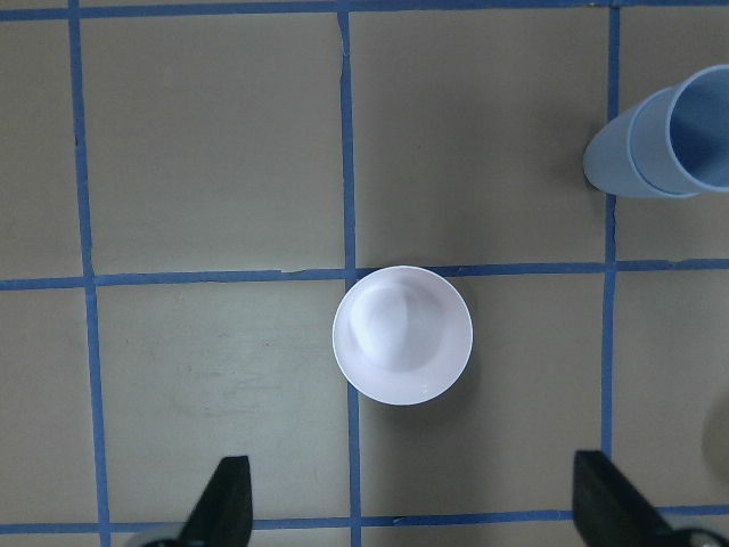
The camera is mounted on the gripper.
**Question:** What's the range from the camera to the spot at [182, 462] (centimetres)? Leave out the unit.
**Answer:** 49.9

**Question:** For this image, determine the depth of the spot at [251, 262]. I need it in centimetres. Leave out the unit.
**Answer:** 48.5

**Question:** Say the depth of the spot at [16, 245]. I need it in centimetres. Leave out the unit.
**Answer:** 48.1

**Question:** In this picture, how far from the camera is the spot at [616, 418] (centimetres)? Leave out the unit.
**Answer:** 49.9

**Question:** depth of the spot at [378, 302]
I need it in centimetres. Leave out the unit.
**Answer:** 48.4

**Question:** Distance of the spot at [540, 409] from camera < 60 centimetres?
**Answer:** Yes.

